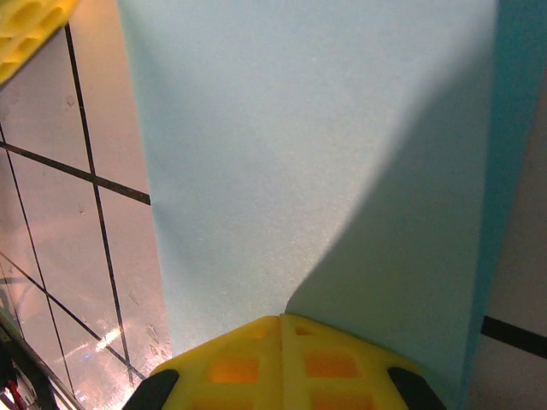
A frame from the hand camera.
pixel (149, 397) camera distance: 56 millimeters
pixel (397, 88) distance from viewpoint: 58 millimeters
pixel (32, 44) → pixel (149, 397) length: 109 millimeters
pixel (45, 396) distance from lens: 313 millimeters
